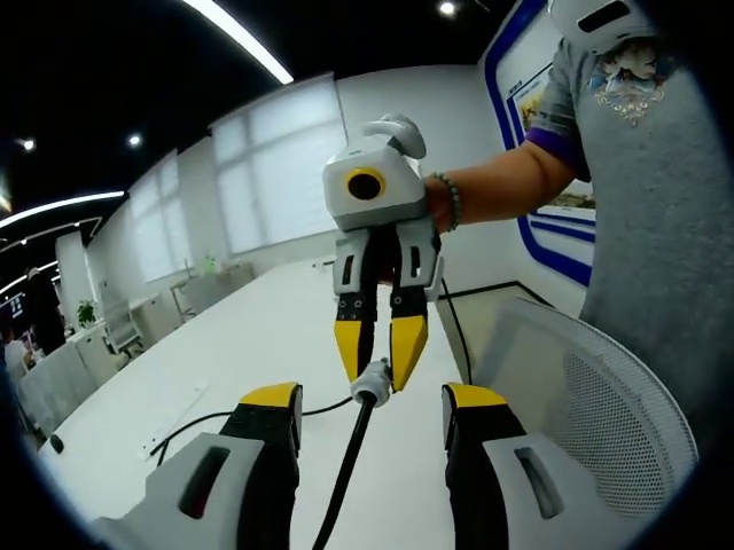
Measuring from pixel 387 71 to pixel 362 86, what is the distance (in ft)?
1.09

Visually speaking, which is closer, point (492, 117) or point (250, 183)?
point (492, 117)

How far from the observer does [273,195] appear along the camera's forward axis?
2463mm

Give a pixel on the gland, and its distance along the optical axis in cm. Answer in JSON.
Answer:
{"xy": [373, 382], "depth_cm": 11.9}

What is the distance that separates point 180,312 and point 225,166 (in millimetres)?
2041

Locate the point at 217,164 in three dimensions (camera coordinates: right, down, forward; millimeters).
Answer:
(-1978, -1451, 2419)

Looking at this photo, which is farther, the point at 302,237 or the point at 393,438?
the point at 302,237

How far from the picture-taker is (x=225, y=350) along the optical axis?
2.149 feet

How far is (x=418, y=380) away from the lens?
0.41 meters

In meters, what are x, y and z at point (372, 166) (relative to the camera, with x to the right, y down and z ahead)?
(0.001, -0.074, 0.152)

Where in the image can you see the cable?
[345,470]

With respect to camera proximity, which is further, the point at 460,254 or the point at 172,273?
the point at 172,273

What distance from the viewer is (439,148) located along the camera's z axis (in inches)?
84.36

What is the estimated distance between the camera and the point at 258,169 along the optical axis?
239.7cm

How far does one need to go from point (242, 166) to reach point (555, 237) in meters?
3.31

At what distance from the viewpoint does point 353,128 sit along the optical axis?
2183 millimetres

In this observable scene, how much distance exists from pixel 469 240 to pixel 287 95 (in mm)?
2654

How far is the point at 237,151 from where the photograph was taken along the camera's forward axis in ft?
7.74

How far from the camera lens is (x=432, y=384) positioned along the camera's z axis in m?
0.39
